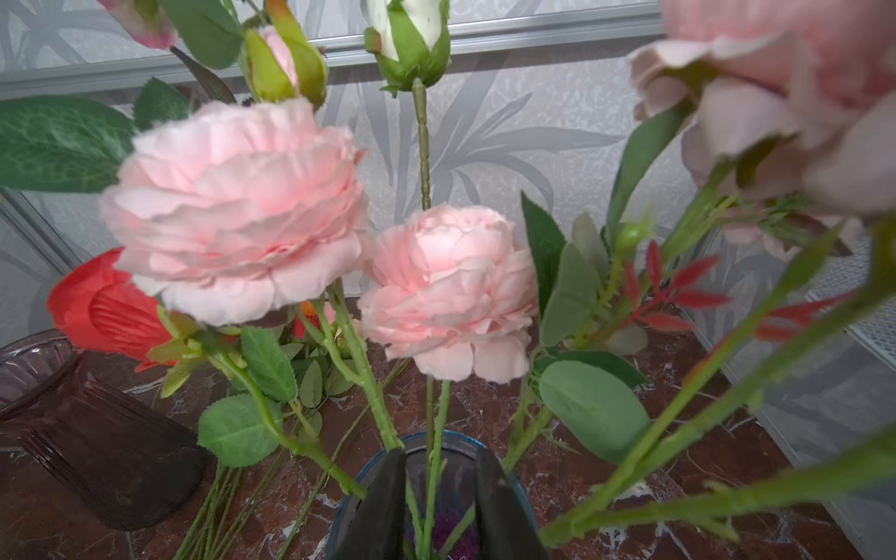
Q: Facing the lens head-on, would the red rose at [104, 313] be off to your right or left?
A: right
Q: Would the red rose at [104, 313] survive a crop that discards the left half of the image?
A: no
